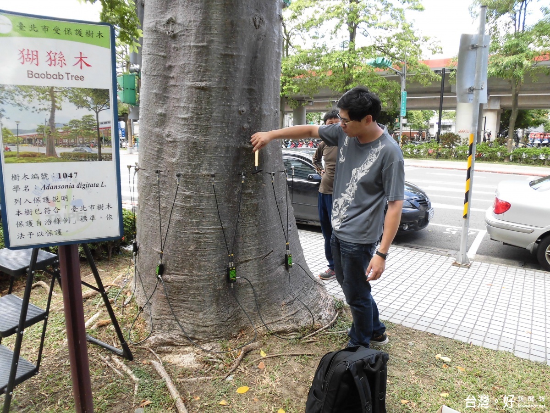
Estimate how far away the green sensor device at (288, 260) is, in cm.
347.9
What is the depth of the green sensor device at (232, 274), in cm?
307.6
